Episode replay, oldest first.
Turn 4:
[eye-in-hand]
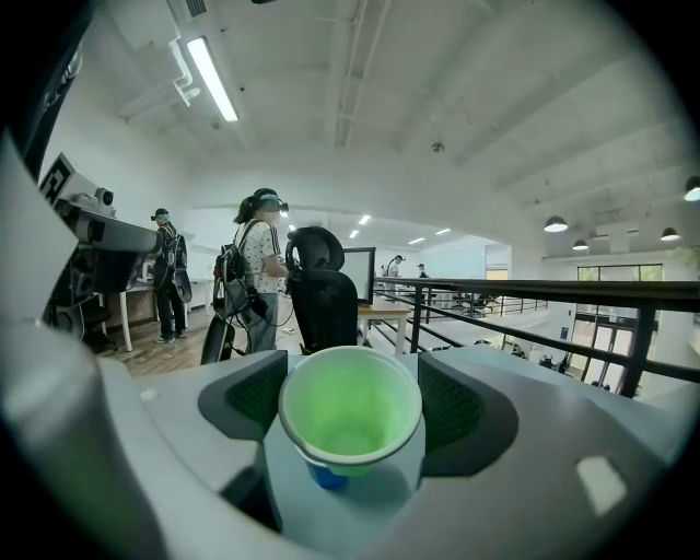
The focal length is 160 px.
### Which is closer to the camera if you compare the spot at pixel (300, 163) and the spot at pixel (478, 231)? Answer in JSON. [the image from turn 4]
{"result": "spot at pixel (300, 163)"}

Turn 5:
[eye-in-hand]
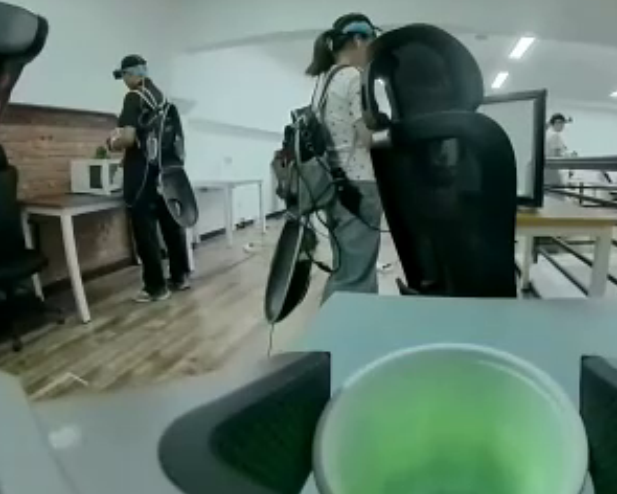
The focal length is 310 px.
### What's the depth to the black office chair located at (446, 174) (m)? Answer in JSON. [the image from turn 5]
{"result_m": 0.4}

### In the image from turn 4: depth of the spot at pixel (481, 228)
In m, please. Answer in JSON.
{"result_m": 3.5}

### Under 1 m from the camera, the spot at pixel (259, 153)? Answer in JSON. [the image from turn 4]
{"result": false}

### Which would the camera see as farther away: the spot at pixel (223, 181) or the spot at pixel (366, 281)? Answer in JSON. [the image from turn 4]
{"result": "spot at pixel (223, 181)"}

